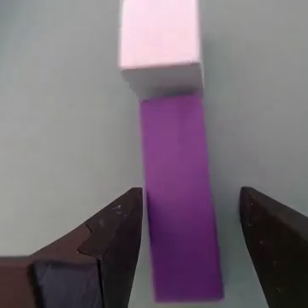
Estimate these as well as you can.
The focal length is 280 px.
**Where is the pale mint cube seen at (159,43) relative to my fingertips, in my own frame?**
12 millimeters to the left, 59 millimeters up and 2 millimeters forward.

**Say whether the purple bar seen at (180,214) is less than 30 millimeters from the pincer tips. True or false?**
true

